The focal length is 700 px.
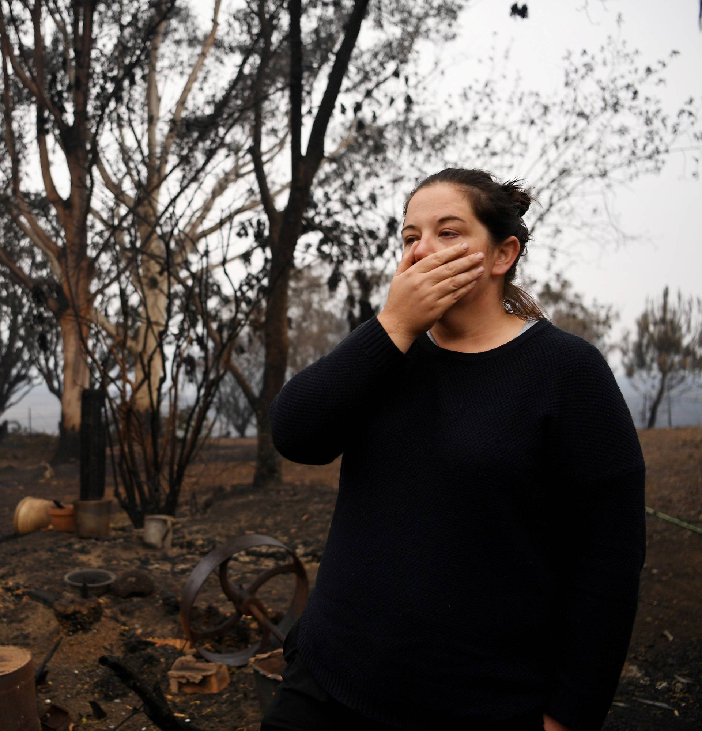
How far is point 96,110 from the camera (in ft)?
29.9

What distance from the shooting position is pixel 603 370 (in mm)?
1444

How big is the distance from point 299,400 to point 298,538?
5.25 metres

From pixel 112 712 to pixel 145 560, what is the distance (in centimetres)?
240

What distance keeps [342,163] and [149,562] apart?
975 cm

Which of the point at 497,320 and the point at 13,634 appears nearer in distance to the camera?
the point at 497,320

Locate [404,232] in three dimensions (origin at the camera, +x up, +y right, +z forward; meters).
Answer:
(0.30, 0.12, 1.60)

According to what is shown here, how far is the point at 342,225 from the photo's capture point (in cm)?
904

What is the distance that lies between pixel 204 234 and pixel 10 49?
6069 mm

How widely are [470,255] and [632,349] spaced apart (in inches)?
1142

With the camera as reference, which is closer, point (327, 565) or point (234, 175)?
point (327, 565)

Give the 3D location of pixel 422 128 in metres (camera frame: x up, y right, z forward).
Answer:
(3.94, 1.18, 11.66)

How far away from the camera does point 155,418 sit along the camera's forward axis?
21.7 feet

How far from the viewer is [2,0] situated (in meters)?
9.55

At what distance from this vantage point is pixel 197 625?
4.02 meters

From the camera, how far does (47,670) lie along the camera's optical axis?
330cm

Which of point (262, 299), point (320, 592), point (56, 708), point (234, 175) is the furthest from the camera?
point (234, 175)

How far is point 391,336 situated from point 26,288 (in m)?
13.8

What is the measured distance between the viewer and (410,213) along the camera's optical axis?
159 centimetres

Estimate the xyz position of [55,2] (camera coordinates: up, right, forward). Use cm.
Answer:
(547, -446, 1061)

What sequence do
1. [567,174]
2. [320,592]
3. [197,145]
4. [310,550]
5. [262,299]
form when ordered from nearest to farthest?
[320,592] → [310,550] → [262,299] → [197,145] → [567,174]

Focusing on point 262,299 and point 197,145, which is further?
point 197,145

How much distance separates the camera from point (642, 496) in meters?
1.39
